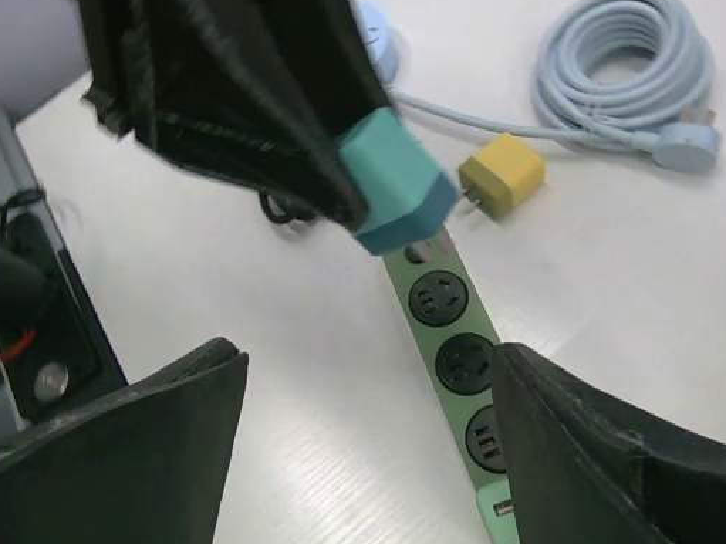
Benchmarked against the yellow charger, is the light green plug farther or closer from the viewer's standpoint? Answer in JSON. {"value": "closer"}
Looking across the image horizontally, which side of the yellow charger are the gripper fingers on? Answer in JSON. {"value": "left"}
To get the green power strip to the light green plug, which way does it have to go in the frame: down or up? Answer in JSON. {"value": "down"}
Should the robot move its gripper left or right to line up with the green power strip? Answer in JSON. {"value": "right"}
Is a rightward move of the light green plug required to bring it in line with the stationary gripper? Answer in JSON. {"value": false}
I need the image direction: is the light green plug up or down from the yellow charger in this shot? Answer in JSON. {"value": "down"}
